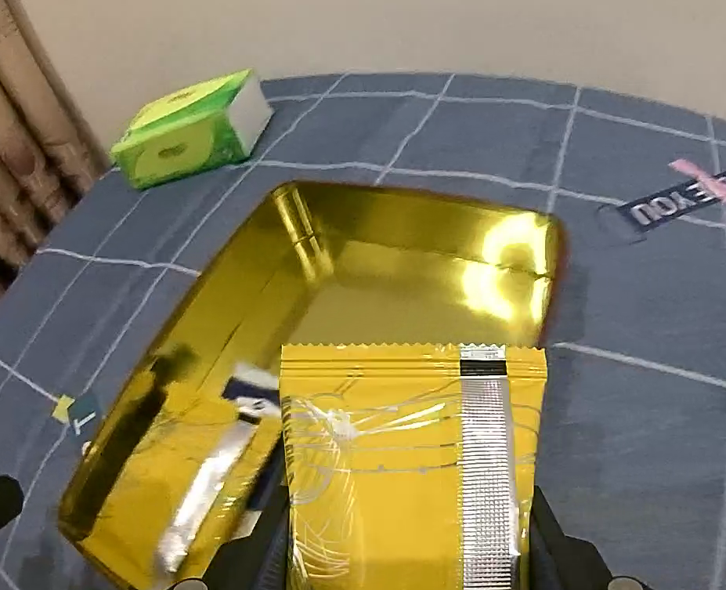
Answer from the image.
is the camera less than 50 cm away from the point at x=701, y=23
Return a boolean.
true

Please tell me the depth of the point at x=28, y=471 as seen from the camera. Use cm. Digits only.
25.7

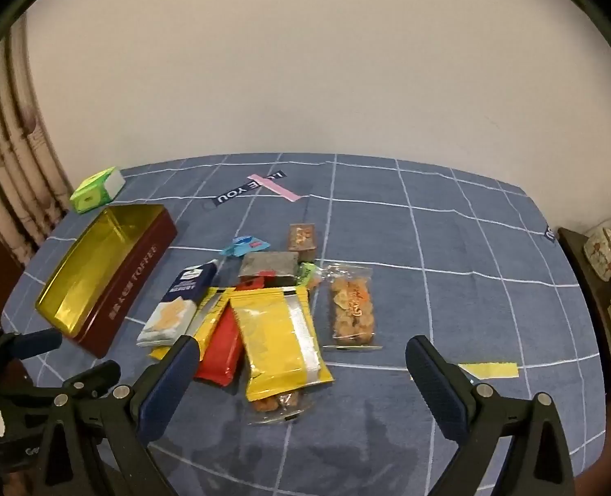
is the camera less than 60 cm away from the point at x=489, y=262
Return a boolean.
true

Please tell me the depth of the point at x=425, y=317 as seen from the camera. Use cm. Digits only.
23.6

